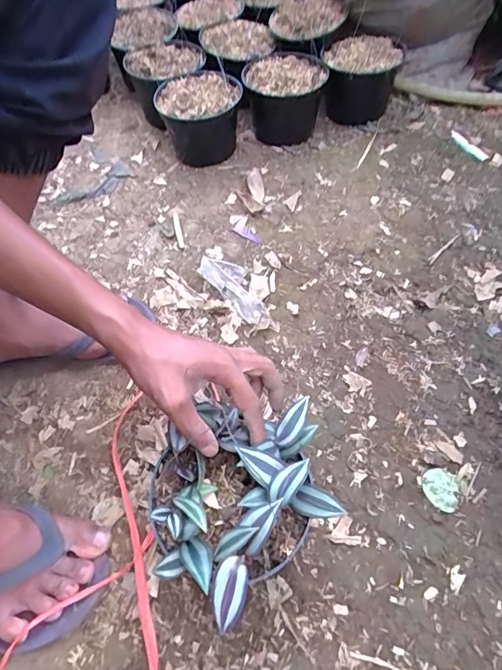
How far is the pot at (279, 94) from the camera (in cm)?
80.2
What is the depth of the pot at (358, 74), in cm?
82.2
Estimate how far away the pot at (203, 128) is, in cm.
79.3
